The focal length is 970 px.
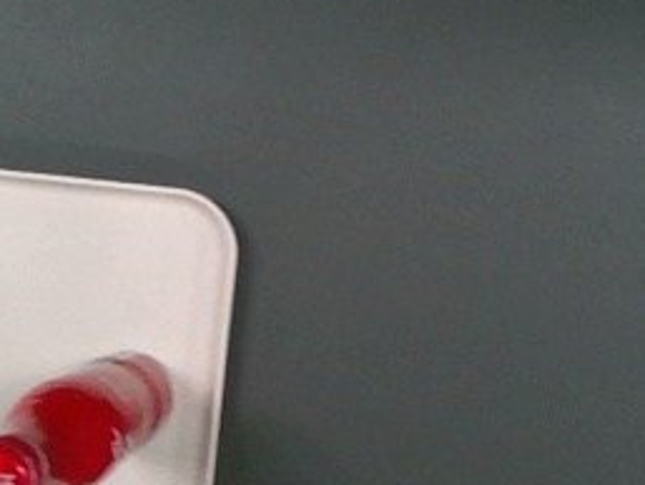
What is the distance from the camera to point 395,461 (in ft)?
1.769

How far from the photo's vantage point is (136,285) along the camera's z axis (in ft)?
1.785

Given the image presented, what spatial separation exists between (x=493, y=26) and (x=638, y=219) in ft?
0.444

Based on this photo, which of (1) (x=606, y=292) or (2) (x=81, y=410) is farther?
(1) (x=606, y=292)

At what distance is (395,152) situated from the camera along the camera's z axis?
54.0 cm

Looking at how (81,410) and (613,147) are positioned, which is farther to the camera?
(613,147)

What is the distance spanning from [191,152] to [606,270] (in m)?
0.240

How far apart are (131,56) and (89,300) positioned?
0.138 metres

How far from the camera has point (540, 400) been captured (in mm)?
535

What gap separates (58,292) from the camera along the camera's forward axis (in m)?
0.546

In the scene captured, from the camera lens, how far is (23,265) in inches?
21.53

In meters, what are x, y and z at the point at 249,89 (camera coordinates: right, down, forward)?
(-0.040, -0.085, 0.544)

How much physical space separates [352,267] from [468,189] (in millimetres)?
78

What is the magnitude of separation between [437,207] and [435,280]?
4.1 centimetres

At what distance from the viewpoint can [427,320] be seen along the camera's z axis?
0.539m

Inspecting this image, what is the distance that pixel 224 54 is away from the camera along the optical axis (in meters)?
0.544

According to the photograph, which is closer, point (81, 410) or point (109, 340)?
point (81, 410)

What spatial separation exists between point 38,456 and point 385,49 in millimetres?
289

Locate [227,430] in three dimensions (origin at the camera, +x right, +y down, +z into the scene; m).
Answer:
(-0.053, 0.105, 0.544)

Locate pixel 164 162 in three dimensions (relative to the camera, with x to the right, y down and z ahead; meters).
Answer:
(-0.088, -0.045, 0.545)

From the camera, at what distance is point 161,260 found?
54.3 centimetres
